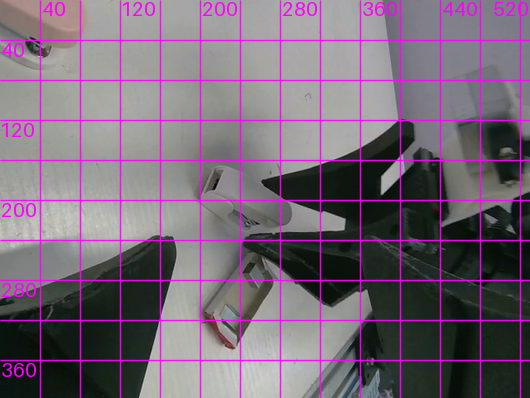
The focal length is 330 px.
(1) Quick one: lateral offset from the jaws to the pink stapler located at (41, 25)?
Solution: 95 mm left
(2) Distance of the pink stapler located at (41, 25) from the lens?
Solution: About 136 mm
